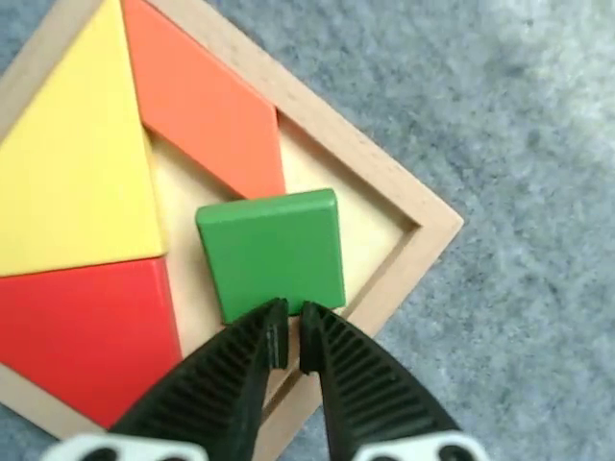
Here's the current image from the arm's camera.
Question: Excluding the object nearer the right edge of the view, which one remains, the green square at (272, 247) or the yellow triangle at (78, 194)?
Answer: the yellow triangle

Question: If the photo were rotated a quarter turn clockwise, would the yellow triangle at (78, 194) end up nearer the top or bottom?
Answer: top

